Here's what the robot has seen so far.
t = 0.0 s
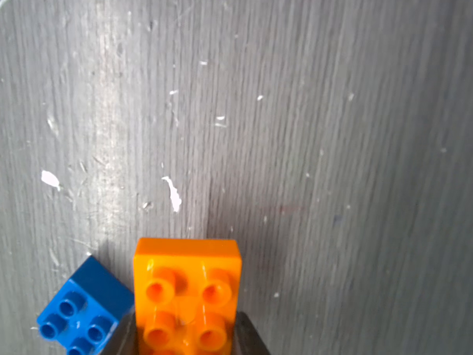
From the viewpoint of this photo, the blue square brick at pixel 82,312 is 109 millimeters away.
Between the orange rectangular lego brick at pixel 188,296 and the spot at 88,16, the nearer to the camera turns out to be the orange rectangular lego brick at pixel 188,296.
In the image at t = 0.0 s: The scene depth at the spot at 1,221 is 118 millimeters.
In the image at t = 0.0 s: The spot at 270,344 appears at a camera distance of 133 millimeters.
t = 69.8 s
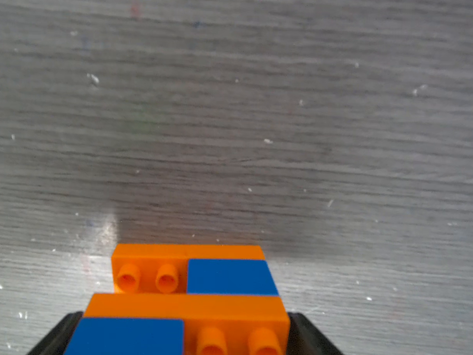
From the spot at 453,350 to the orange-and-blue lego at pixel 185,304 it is 140 millimeters.
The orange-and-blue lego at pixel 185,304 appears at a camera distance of 82 millimeters.
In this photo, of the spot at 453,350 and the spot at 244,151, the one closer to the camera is the spot at 244,151.
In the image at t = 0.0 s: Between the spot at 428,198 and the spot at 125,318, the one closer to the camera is the spot at 125,318.
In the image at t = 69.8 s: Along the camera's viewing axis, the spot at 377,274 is 127 millimeters out.
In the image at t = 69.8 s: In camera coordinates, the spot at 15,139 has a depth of 91 millimeters.
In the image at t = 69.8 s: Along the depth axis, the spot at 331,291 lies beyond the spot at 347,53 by 31 millimeters.
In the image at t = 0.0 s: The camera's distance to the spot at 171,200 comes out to 117 millimeters.
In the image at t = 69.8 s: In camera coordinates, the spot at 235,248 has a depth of 112 millimeters.
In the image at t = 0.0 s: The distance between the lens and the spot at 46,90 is 105 millimeters.
